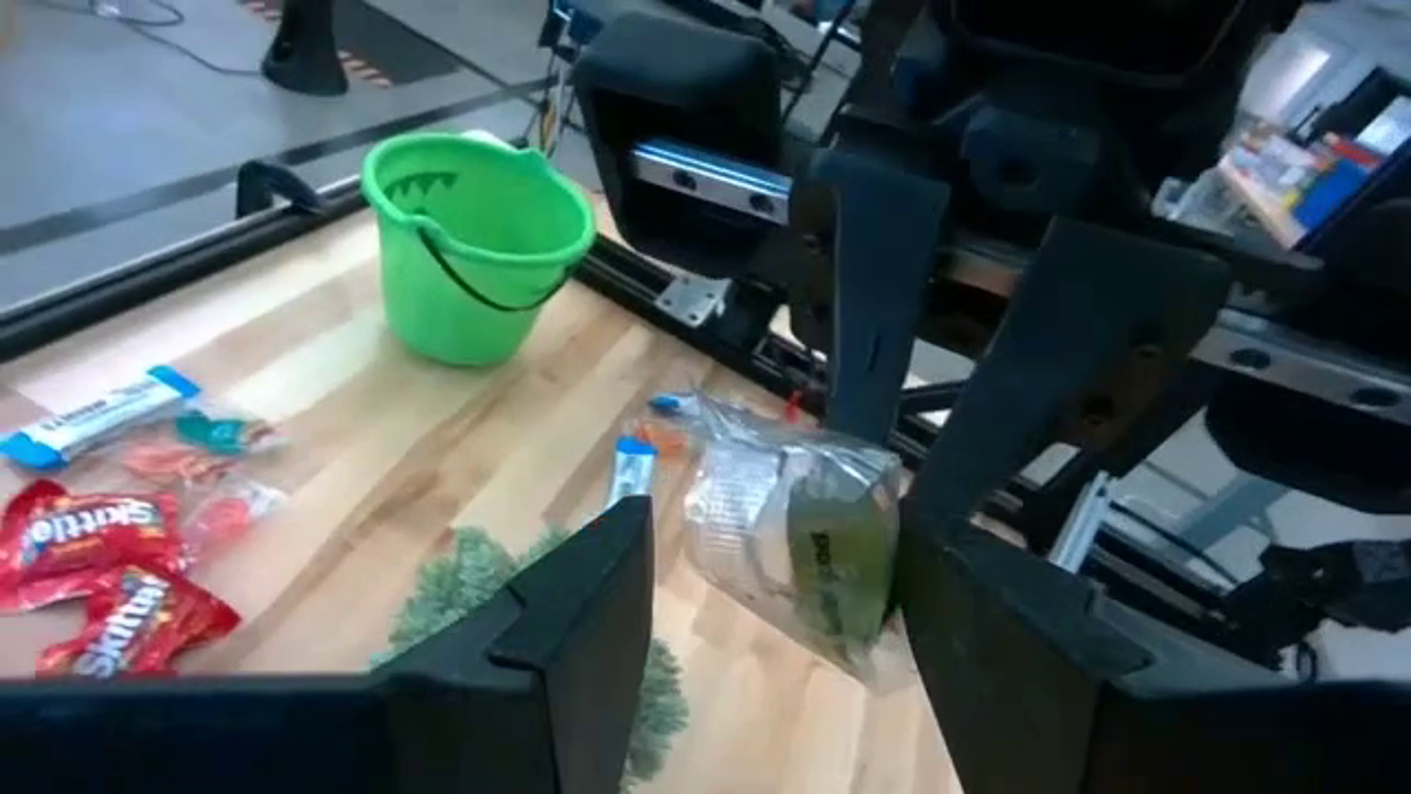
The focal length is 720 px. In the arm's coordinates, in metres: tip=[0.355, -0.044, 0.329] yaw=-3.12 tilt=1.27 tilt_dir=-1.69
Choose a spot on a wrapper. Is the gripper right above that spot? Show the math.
Wrapper: pixel (799, 526)
Spot straight below the gripper: (777, 528)
Error right in the image ~ 0.000 m
Error up in the image ~ -0.004 m
Image right, in the arm's axes = (cos(yaw), sin(yaw)) = (cos(-3.12), sin(-3.12)) = (-1.000, -0.022)
Image up, in the arm's axes = (-sin(yaw), cos(yaw)) = (0.022, -1.000)
Move = error right * image right + error up * image up = 0.000 * (-1.000, -0.022) + (-0.004) * (0.022, -1.000) = (0.000, 0.004) m
Target = tip + move = (0.355, -0.044) + (0.000, 0.004) = (0.355, -0.040) m
Length of the move = sqrt(0.000**2 + 0.004**2) = 0.004 m
Lined up (within 0.02 m)? 0.004 < 0.02, so yes
